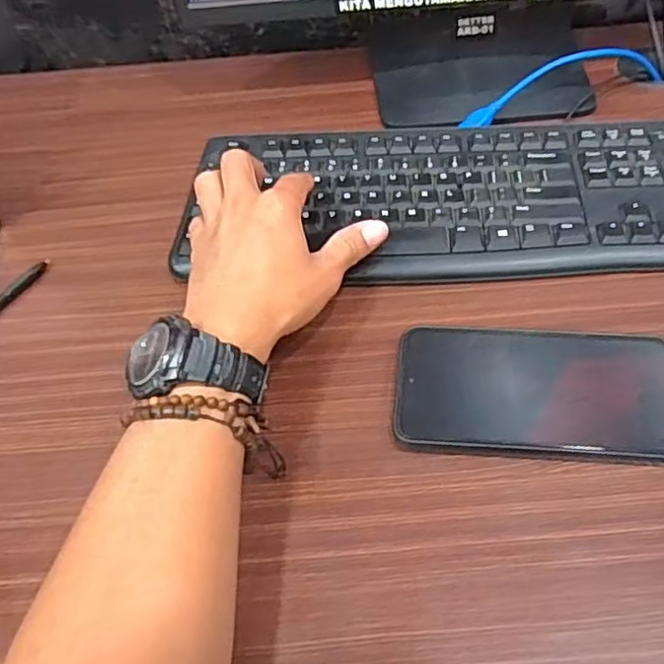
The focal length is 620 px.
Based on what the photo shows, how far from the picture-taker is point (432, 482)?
0.334 meters

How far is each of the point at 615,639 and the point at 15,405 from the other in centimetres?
35.7

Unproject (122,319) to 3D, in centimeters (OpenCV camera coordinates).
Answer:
(-13.7, -1.0, 43.6)

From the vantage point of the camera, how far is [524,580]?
29.6 centimetres

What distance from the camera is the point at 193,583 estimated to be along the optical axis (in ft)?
0.878

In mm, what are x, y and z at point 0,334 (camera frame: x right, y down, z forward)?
(-214, 0, 436)

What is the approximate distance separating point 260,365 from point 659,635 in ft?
0.755

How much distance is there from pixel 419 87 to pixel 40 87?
1.215ft

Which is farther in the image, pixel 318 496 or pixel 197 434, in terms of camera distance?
pixel 318 496

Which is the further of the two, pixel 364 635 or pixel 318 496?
pixel 318 496

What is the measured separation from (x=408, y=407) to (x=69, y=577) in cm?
18.1

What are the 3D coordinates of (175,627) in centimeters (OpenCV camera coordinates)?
(-5.9, 11.5, 25.5)

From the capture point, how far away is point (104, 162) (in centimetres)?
55.5

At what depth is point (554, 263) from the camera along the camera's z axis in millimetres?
399

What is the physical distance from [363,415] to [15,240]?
1.035 feet

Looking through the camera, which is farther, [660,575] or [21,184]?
[21,184]

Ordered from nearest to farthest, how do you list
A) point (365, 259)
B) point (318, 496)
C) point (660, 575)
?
1. point (660, 575)
2. point (318, 496)
3. point (365, 259)

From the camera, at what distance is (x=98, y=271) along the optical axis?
468 millimetres

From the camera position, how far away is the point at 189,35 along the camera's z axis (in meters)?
0.649

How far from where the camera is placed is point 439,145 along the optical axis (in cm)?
47.2

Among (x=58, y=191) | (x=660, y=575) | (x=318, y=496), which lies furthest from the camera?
(x=58, y=191)

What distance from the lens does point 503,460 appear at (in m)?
0.332

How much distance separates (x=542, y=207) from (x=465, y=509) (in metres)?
0.220
